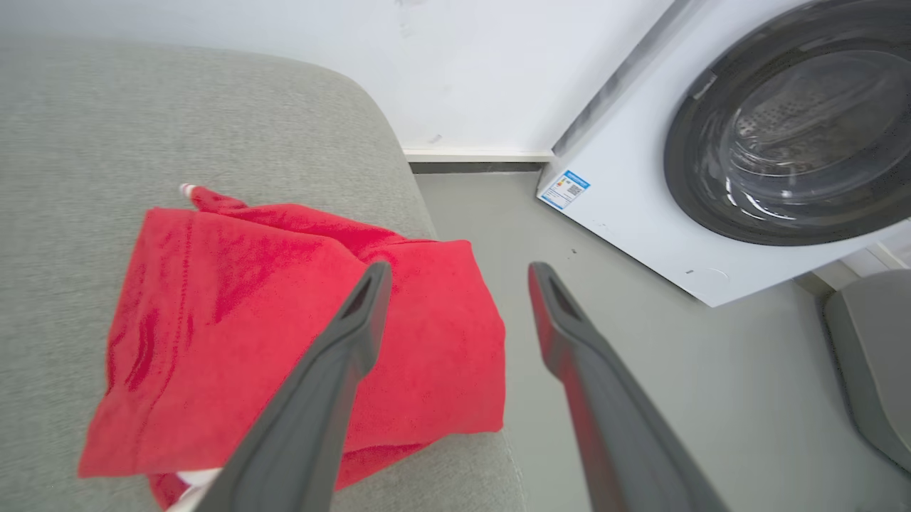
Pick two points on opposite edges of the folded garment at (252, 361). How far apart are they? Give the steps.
Actual size ≈ 21.2 cm
Edge pixels: (110, 331), (503, 414)
Size in the image = sqrt((503 - 110)^2 + (414 - 331)^2) = 402 px
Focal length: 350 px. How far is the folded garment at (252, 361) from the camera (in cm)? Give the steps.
Depth = focal length * actual size / size in the image = 350 * 21.2 / 402 = 18.5 cm
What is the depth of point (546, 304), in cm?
8.9
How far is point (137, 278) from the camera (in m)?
0.164
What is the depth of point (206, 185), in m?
0.231
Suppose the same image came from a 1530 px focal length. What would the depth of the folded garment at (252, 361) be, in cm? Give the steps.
Depth = focal length * actual size / size in the image = 1530 * 21.2 / 402 = 80.7 cm
